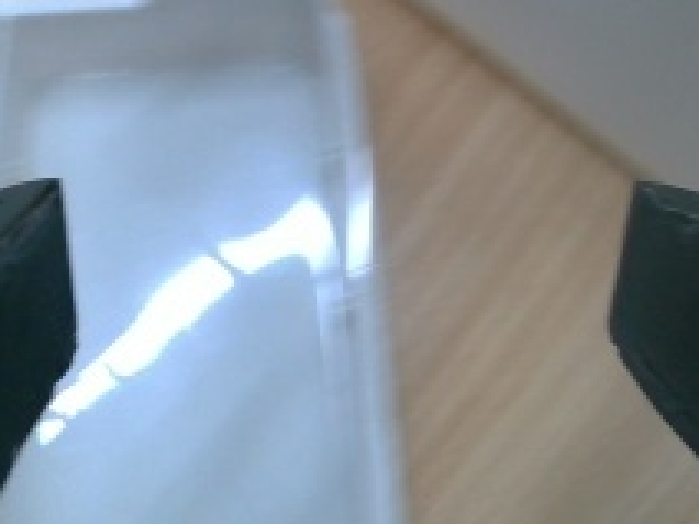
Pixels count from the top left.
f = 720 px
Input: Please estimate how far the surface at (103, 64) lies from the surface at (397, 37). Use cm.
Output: 8.3 cm.
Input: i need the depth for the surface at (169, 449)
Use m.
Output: 0.166 m.
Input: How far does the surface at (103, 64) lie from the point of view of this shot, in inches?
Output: 7.7 in.
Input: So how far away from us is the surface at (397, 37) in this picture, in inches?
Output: 7.9 in.
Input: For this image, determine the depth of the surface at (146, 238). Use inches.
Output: 7.1 in.
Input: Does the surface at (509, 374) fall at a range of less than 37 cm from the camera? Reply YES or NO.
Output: YES.
